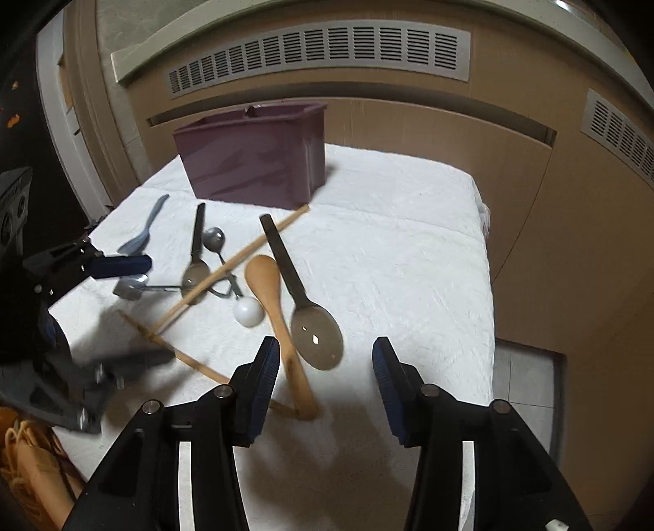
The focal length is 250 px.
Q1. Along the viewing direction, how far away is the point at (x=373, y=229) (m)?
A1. 0.237m

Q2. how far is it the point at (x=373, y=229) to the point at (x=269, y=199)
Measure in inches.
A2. 4.7in

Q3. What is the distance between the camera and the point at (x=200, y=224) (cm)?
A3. 26.6cm

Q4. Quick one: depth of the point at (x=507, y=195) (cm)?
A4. 31.1cm

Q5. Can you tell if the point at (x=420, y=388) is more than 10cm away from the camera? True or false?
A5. false

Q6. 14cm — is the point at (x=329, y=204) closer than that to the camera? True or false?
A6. false

